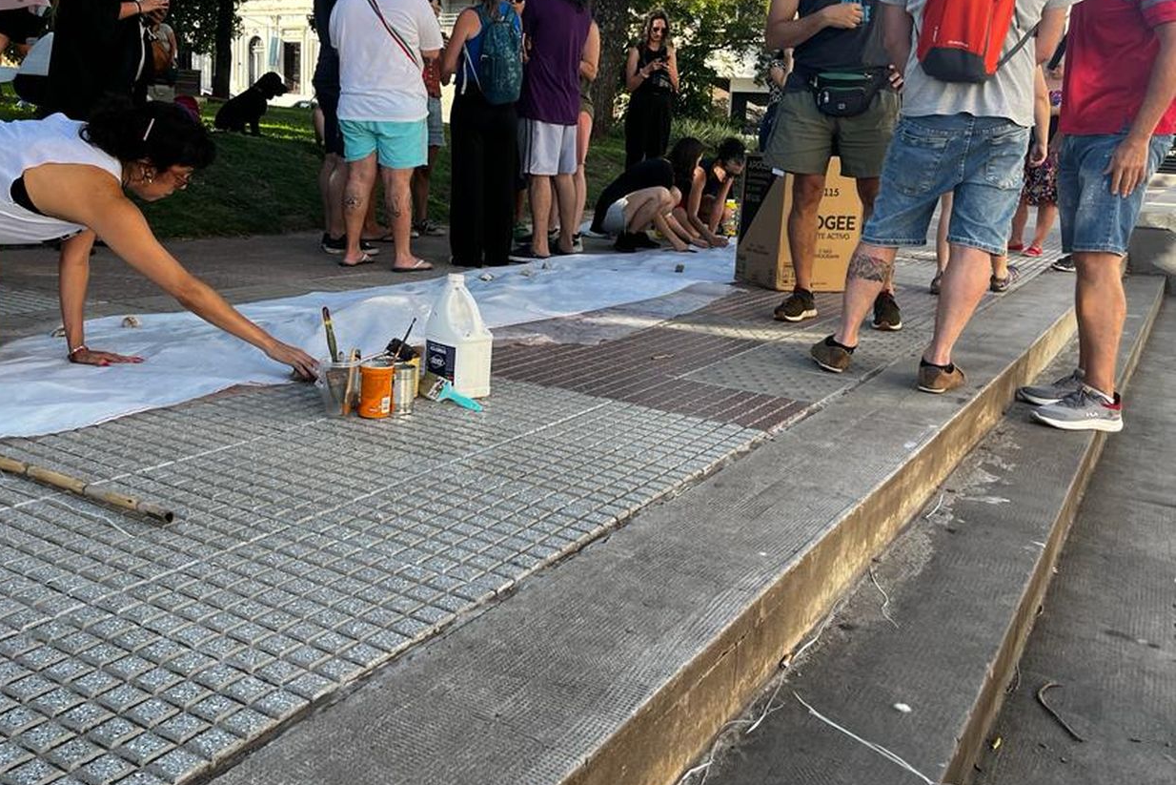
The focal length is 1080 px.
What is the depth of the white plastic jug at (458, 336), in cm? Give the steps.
Edges: (462, 275), (460, 394)
Real size across the line of sight ≈ 38.5 cm
Size in pixels = √((462 − 460)² + (394 − 275)²) = 119 px
Depth = focal length × real size ÷ size in pixels = 1080 × 38.5 ÷ 119 = 349.4 cm
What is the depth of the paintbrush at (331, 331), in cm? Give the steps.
Edges: (323, 306), (337, 363)
Real size across the line of sight ≈ 18.1 cm
Size in pixels = √((337 − 323)² + (363 − 306)²) = 59 px
Depth = focal length × real size ÷ size in pixels = 1080 × 18.1 ÷ 59 = 331.3 cm
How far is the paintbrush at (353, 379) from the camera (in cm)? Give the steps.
Edges: (355, 348), (351, 410)
Real size across the line of sight ≈ 18.7 cm
Size in pixels = √((355 − 351)² + (410 − 348)²) = 62 px
Depth = focal length × real size ÷ size in pixels = 1080 × 18.7 ÷ 62 = 325.7 cm
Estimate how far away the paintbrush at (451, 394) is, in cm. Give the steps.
Edges: (418, 390), (482, 406)
Real size across the line of sight ≈ 21.0 cm
Size in pixels = √((482 − 418)² + (406 − 390)²) = 66 px
Depth = focal length × real size ÷ size in pixels = 1080 × 21.0 ÷ 66 = 343.6 cm
